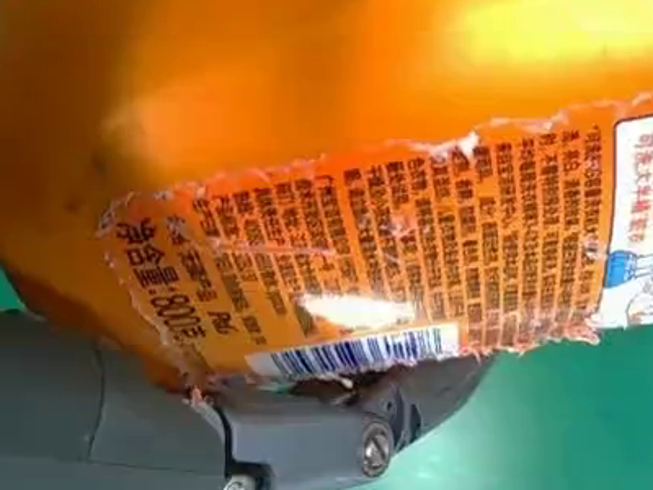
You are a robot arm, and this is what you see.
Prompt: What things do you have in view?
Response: I can see an orange container with a torn printed label, part of my grey gripper and a green surface.

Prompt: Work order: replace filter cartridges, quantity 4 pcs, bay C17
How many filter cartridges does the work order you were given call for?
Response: The work order calls for 4 pcs.

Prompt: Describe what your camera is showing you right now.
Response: A shiny orange container fills most of the view, with a ragged-edged orange label covered in dark Chinese print and a barcode. Part of my dark grey gripper is at the lower left, next to the container. The background is a plain green surface.

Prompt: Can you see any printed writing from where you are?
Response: Yes, Chinese characters.

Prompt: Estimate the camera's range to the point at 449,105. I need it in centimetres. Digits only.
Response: 8.4

